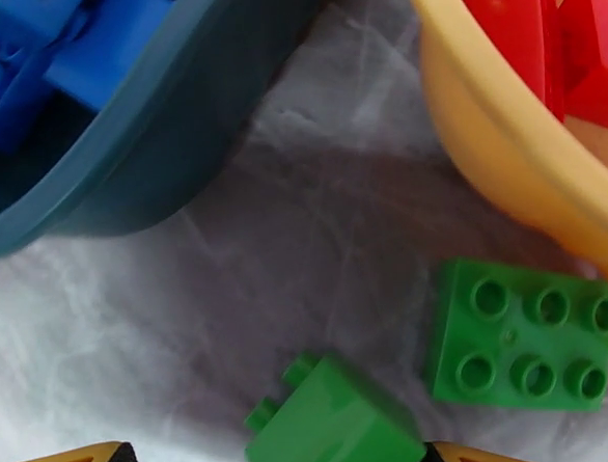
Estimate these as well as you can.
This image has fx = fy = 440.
From the lens, the green brick at x=333, y=456 is about 8 centimetres away.
Of the spot at pixel x=279, y=43 and the spot at pixel x=529, y=17, the shallower in depth is the spot at pixel x=529, y=17.
The spot at pixel x=259, y=83 appears at a camera distance of 10 centimetres.
